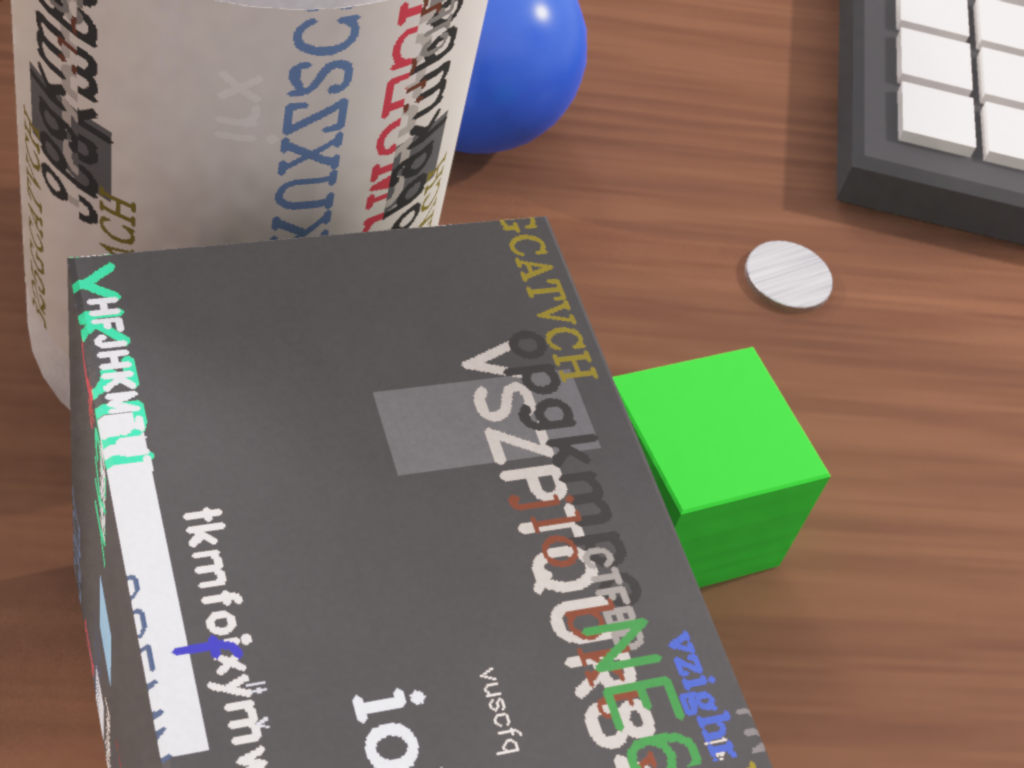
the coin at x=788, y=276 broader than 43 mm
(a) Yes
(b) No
(b)
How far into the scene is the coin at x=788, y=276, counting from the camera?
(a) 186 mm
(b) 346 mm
(b)
